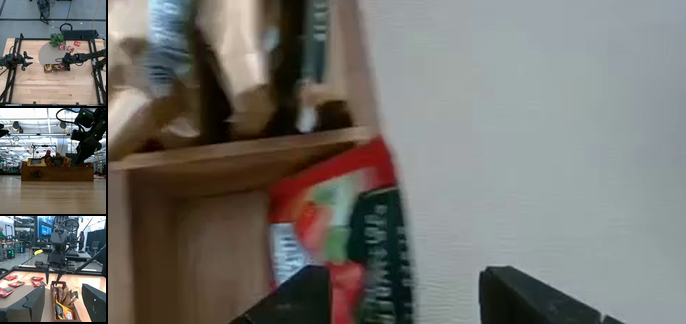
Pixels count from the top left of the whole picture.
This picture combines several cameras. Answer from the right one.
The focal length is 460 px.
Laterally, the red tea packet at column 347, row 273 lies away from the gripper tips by 1.4 cm to the left.
